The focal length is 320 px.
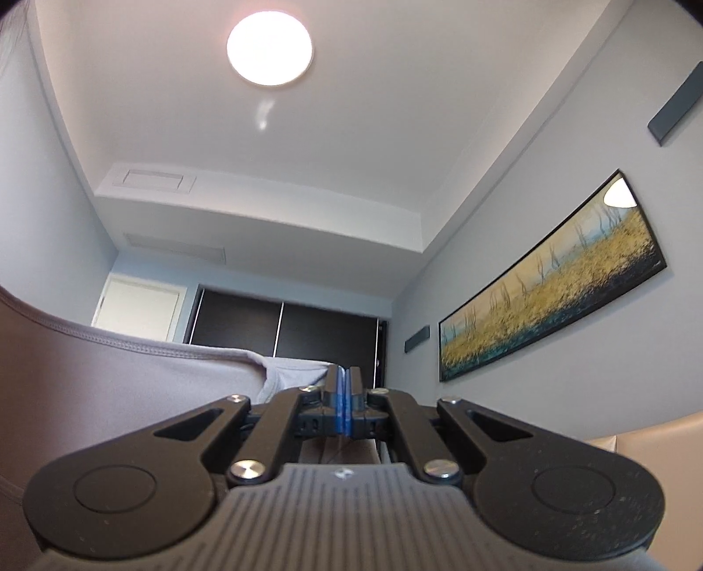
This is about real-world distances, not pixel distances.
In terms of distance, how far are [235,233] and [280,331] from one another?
102.8 cm

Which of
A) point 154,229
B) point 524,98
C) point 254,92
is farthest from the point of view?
point 154,229

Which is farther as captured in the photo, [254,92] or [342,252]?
[342,252]

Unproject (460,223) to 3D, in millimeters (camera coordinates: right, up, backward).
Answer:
(824, 501, -2207)

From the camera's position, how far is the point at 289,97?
5.838 feet

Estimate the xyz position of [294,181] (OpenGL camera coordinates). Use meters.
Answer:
(-0.395, 0.887, -2.460)

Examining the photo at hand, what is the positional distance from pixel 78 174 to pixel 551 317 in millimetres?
3209

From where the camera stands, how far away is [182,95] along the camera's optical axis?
169.7 centimetres

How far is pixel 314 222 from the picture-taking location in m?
2.438

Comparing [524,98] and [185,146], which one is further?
[185,146]

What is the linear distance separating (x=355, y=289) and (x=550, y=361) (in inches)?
87.72

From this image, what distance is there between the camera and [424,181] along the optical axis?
2.372 metres

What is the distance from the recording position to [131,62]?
1377mm

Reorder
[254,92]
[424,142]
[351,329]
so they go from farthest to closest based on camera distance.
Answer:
[351,329], [424,142], [254,92]

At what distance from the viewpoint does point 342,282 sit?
3.129m

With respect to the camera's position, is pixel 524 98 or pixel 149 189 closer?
pixel 524 98

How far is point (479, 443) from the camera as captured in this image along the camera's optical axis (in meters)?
0.063

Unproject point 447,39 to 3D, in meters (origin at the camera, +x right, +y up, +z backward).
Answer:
(0.553, 1.378, -1.320)

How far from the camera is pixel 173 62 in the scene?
1450 mm

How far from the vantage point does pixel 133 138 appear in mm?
1962

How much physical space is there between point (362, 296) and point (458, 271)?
134.4 cm

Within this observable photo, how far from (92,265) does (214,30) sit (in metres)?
2.303

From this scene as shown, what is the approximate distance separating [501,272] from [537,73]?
1.159 m
